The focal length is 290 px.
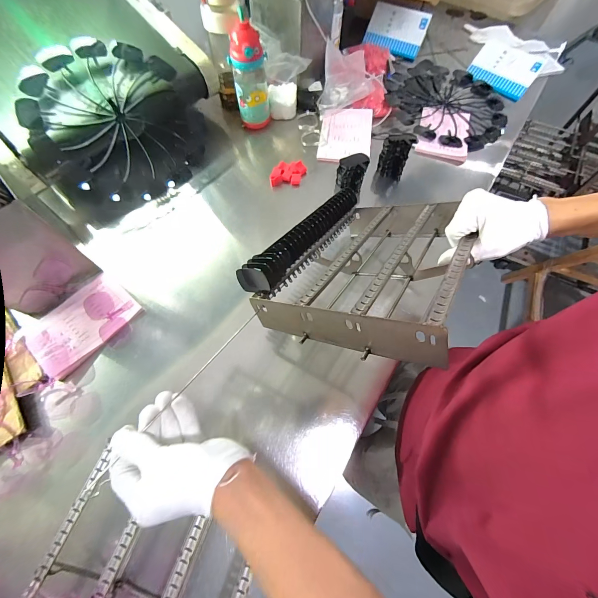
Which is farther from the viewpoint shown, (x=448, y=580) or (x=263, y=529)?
(x=448, y=580)

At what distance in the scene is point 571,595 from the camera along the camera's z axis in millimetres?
176

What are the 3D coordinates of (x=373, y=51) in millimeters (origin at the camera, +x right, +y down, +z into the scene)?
(214, -716, 843)

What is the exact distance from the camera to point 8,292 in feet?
1.712

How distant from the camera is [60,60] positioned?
602 millimetres

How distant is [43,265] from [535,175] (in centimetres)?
150.8

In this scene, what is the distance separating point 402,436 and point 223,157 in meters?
0.709

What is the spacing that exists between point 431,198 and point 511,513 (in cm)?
155.9

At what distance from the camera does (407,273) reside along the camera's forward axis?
424 millimetres

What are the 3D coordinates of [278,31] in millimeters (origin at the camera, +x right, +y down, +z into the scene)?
(-53, -680, 741)

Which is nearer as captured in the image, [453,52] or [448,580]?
[448,580]

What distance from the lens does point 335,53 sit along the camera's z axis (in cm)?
80.4

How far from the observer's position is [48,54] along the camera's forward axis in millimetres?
586

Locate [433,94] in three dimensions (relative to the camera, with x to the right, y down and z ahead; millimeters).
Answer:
(372, -566, 808)

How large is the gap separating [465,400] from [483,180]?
4.809 ft

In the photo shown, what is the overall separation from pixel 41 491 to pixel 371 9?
1.390 metres

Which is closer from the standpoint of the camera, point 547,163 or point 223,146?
point 223,146

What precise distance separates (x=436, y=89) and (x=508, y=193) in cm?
62.7

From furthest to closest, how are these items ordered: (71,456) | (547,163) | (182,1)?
1. (547,163)
2. (182,1)
3. (71,456)

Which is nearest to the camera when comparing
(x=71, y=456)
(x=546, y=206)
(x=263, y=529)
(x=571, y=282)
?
(x=263, y=529)

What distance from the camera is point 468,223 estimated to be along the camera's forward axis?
1.208ft

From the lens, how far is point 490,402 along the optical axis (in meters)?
0.306

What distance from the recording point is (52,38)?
0.607m
